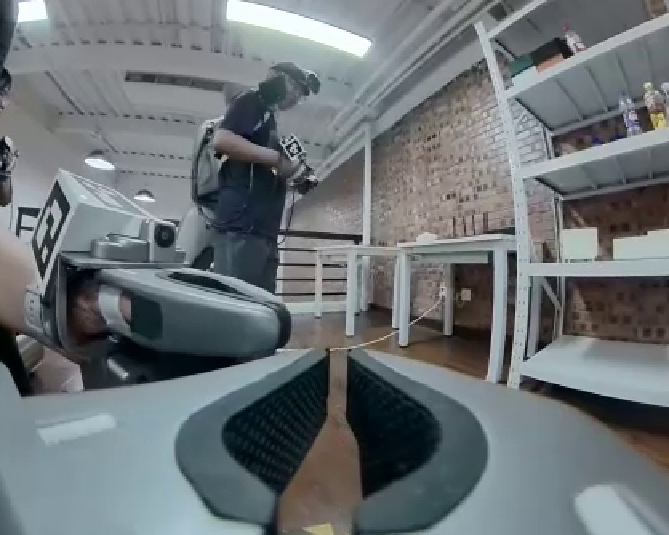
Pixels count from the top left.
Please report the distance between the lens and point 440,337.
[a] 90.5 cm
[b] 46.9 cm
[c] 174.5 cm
c
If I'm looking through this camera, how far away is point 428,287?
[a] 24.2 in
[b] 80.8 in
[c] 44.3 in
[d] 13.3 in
b
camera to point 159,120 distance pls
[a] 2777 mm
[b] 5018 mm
a
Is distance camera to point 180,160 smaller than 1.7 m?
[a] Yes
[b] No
b
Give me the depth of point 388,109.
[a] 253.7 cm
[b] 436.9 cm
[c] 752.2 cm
a
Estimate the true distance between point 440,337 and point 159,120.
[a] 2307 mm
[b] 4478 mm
b
